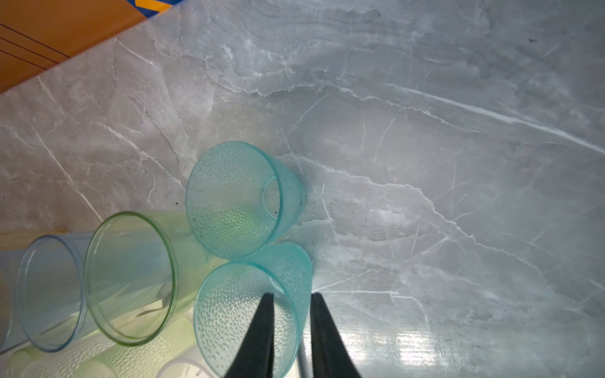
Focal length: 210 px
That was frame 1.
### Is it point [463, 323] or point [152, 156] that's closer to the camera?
point [463, 323]

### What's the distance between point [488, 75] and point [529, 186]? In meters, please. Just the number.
0.11

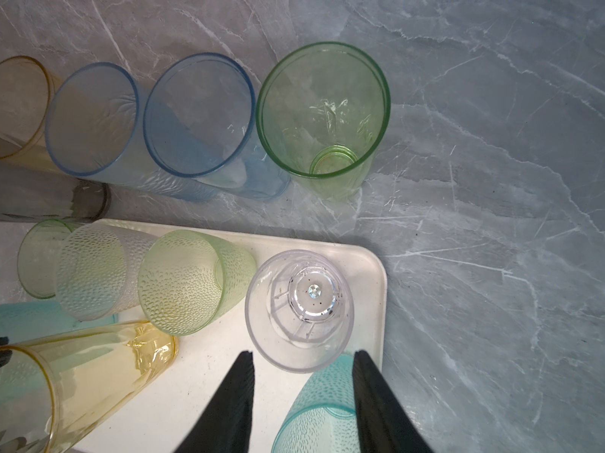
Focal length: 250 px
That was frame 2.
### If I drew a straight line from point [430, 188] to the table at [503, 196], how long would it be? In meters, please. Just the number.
0.07

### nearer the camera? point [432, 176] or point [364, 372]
point [364, 372]

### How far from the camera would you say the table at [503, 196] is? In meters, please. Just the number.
0.25

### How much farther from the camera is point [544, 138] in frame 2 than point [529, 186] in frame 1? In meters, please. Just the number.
0.06

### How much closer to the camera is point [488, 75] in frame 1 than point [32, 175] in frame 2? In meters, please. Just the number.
0.05

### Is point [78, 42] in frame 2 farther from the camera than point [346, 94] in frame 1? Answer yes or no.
yes

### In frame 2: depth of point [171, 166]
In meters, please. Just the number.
0.18

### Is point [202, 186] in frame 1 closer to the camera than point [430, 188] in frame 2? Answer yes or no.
yes

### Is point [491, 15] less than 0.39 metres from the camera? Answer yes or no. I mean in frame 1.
yes

